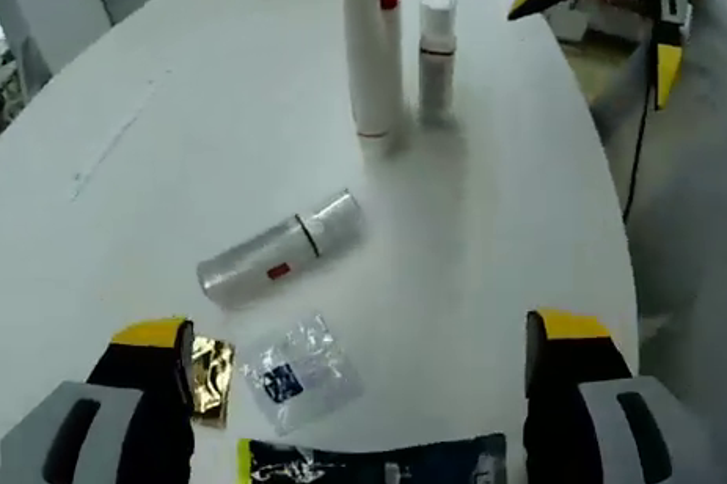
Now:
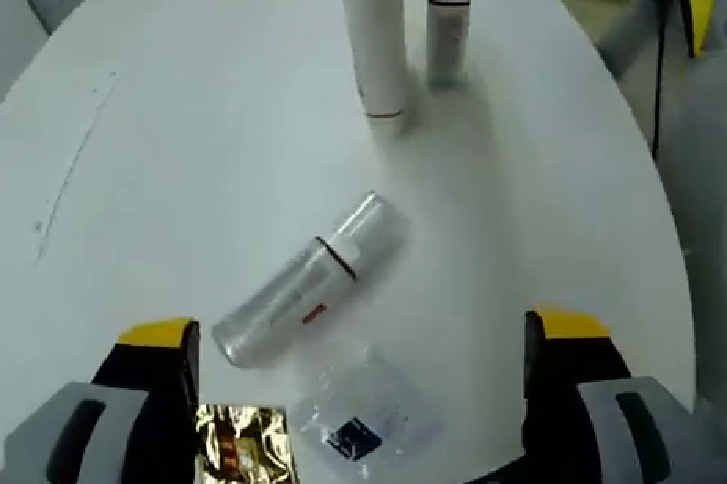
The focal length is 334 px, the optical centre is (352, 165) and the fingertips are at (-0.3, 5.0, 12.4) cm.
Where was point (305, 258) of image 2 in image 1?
[282, 228]
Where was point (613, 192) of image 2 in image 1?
[568, 228]
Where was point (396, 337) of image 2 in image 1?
[342, 309]
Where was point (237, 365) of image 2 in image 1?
[211, 299]
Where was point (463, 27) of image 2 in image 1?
[447, 74]
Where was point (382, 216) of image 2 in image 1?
[347, 207]
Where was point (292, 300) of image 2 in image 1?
[265, 258]
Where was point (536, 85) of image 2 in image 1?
[516, 131]
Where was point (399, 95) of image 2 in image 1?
[385, 120]
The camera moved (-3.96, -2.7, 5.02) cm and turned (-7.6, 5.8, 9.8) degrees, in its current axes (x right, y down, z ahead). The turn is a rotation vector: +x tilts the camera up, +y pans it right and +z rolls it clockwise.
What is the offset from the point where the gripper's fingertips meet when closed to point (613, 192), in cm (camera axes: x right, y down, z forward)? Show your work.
In image 1: (568, 228)
Lens distortion: too large to triangulate
Estimated depth ≈ 18.8 cm
Right of the camera ≈ 19.0 cm
Down from the camera ≈ 2.0 cm
Offset = (right, down, depth) - fingertips = (19.0, 2.0, 18.8) - (-0.3, 5.0, 12.4) = (19.3, -3.0, 6.4) cm
Between the fingers? no
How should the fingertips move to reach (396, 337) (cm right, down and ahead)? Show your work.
In image 1: (342, 309)
Lens distortion: too large to triangulate
Estimated depth ≈ 16.5 cm
Right of the camera ≈ 2.4 cm
Down from the camera ≈ 9.4 cm
Offset = (right, down, depth) - fingertips = (2.4, 9.4, 16.5) - (-0.3, 5.0, 12.4) = (2.7, 4.4, 4.1) cm
Between the fingers? no
